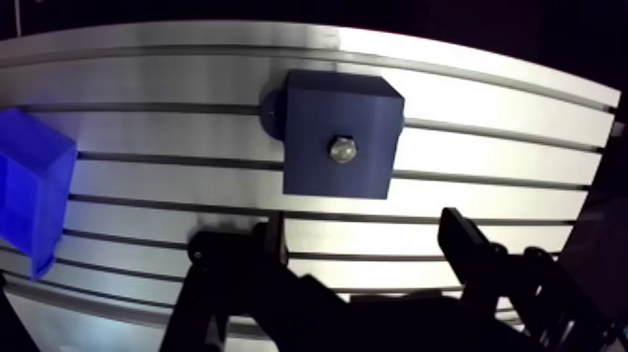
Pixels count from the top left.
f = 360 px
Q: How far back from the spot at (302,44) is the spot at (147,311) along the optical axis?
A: around 5.8 inches
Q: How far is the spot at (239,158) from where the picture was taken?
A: around 12.6 inches
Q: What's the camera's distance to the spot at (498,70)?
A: around 10.7 inches
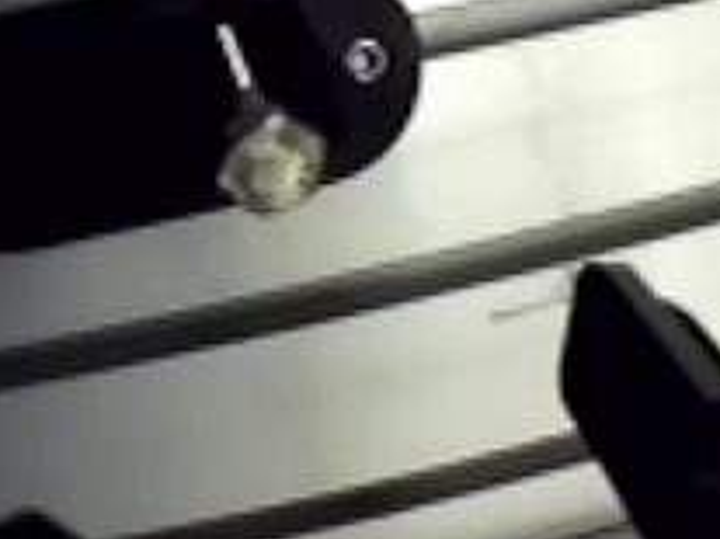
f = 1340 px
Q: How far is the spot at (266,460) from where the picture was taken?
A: around 11.3 inches
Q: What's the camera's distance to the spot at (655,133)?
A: around 11.1 inches
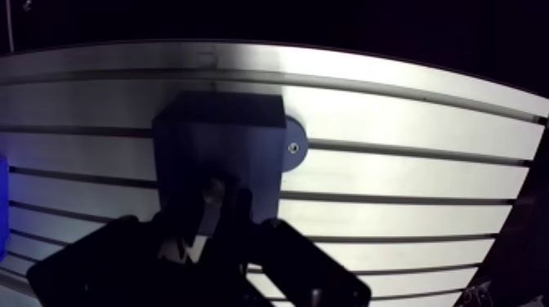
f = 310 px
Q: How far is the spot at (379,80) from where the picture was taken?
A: around 8.6 inches
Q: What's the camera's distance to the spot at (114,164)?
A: around 10.0 inches
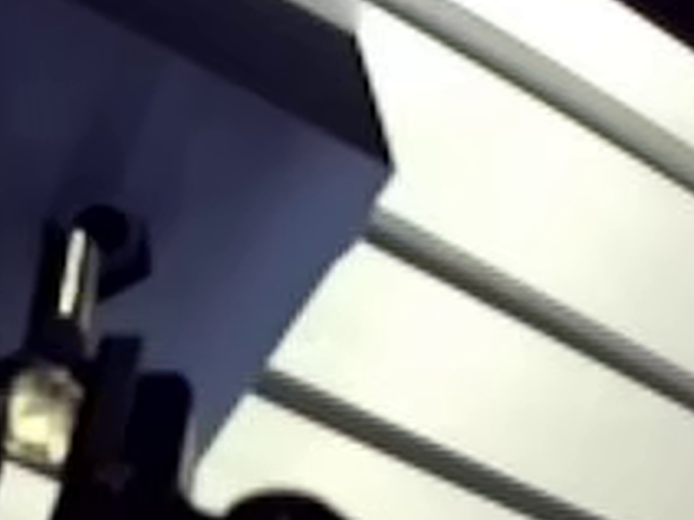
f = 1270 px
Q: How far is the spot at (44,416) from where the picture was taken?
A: around 6.7 inches
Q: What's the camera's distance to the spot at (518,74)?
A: around 11.2 inches
